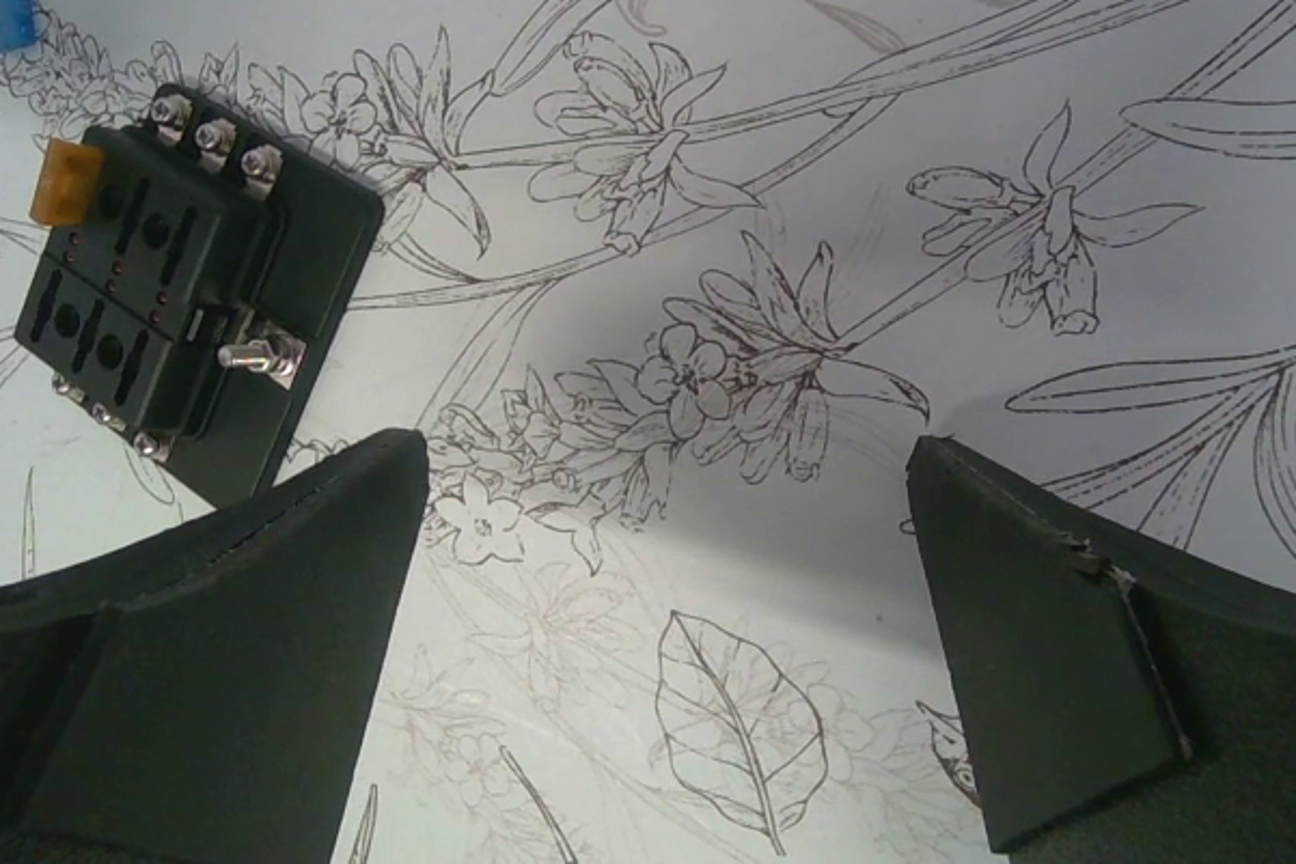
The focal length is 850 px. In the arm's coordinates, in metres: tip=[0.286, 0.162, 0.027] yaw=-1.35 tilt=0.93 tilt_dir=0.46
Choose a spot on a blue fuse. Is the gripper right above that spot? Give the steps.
Blue fuse: at (14, 33)
Going straight down, the gripper lands at: (685, 443)
Error right in the picture: about -0.185 m
Error up in the picture: about 0.104 m
Picture right, in the arm's axes = (cos(yaw), sin(yaw)) = (cos(-1.35), sin(-1.35)) = (0.219, -0.976)
Picture up, in the arm's axes = (-sin(yaw), cos(yaw)) = (0.976, 0.219)
Move = error right * picture right + error up * picture up = -0.185 * (0.219, -0.976) + 0.104 * (0.976, 0.219) = (0.061, 0.203) m
New position = tip + move = (0.286, 0.162) + (0.061, 0.203) = (0.347, 0.365) m
Length of the move = sqrt(0.061^2 + 0.203^2) = 0.212 m
Lined up (within 0.02 m)? 0.212 >= 0.02, so no
